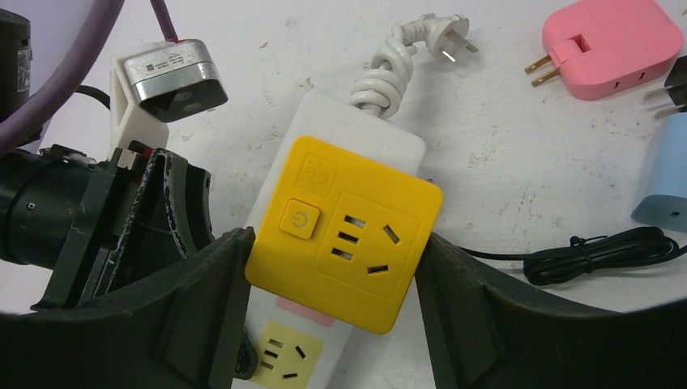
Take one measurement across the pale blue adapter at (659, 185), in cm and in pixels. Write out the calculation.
True size: about 4.8 cm
Edge pixels: (659, 130), (659, 227)
Size in the image = 227 - 130 = 97 px
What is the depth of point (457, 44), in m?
0.256
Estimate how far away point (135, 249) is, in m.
0.169
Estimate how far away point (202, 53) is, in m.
0.180
